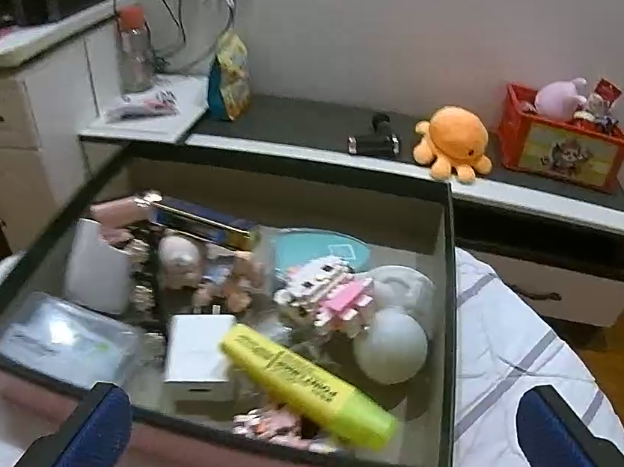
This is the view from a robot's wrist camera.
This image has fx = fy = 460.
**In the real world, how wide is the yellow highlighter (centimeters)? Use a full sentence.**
The yellow highlighter measures 2.4 centimeters across.

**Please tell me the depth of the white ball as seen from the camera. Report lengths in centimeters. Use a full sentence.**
Seen from the camera, the white ball lies at a depth of 24.1 centimeters.

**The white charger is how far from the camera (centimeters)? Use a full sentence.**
In this image, the depth of the white charger is roughly 25.4 centimeters.

